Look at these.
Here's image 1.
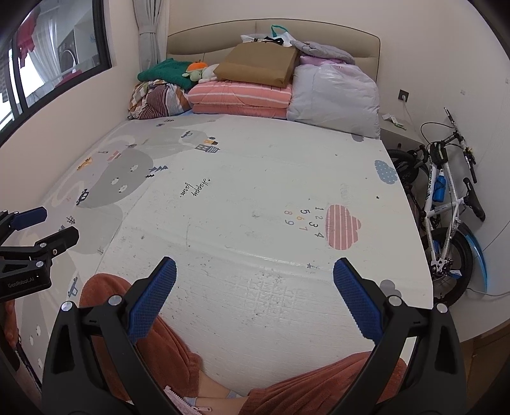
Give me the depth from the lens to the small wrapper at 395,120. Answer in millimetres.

1126 mm.

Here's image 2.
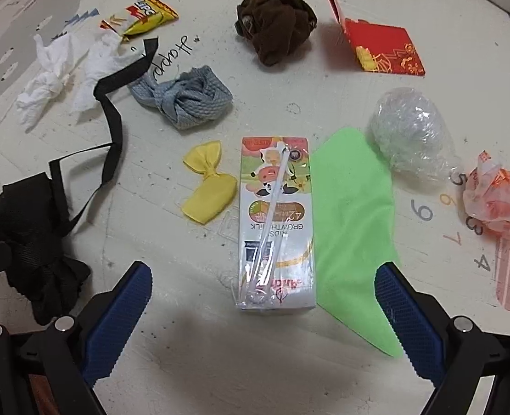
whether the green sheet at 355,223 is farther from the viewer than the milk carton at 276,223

Yes.

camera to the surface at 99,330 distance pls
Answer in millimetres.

76 mm.

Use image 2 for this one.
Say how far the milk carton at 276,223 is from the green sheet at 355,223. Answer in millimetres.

72 mm.

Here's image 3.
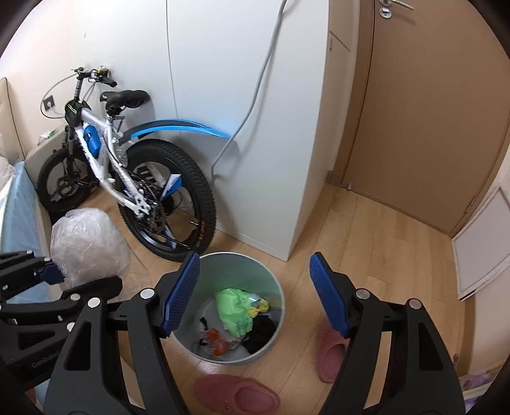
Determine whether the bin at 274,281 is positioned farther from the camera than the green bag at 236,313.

No.

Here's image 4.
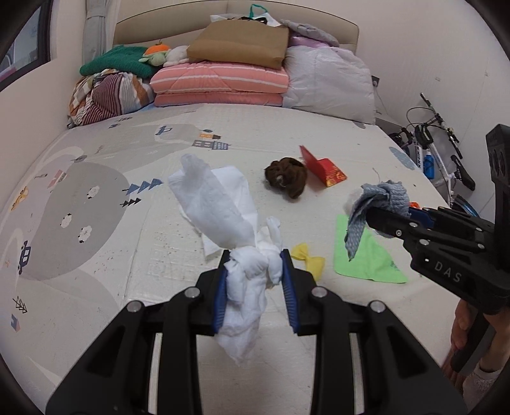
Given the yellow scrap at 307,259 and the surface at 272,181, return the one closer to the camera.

The yellow scrap at 307,259.

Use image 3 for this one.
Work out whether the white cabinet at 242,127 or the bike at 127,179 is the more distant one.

The bike.

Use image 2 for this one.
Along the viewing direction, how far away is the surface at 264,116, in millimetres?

249 mm.

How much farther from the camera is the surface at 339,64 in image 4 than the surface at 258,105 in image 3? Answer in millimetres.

259 mm.

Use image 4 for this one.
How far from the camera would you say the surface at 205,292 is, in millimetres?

78 mm.

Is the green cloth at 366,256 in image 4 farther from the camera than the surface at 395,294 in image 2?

Yes.

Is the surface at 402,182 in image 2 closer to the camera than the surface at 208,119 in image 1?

Yes.

